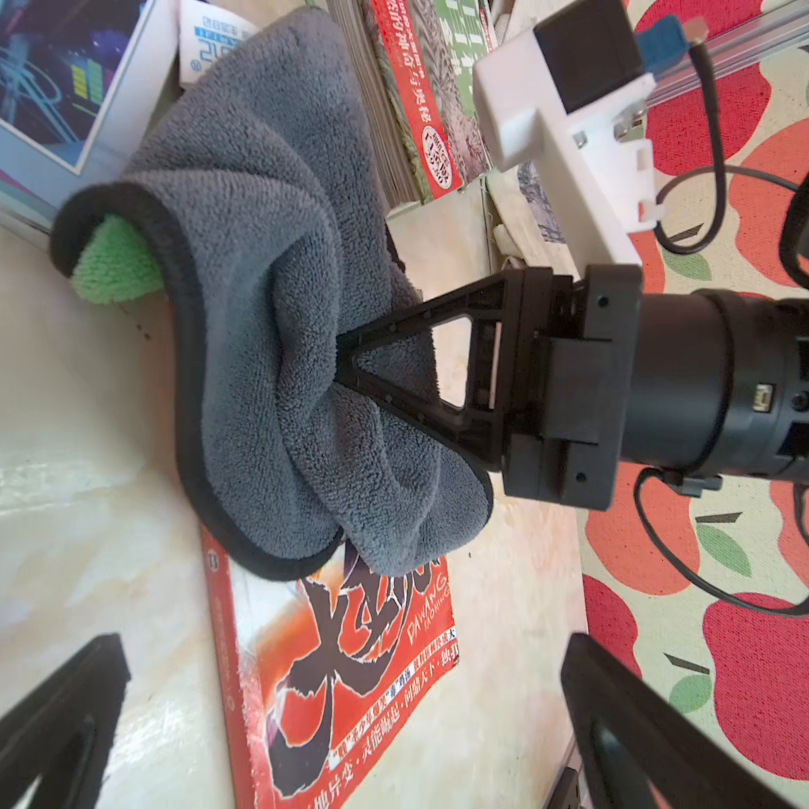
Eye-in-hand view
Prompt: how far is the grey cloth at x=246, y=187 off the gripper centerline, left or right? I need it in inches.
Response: left by 1.1

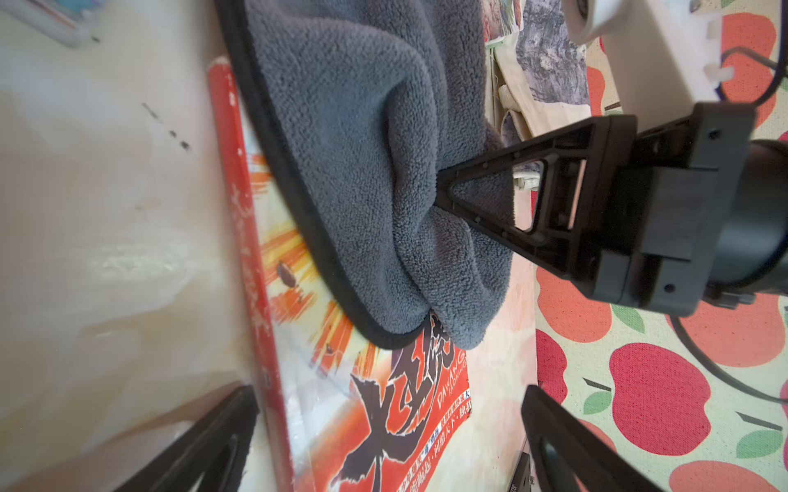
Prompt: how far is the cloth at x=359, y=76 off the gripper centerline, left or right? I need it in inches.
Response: left by 0.4

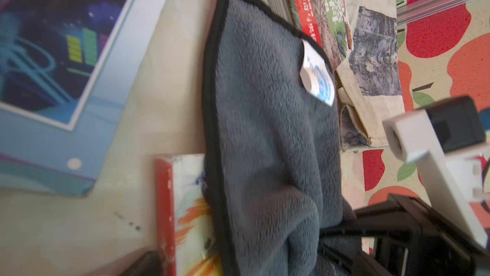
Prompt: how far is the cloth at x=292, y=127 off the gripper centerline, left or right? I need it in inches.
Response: right by 0.9

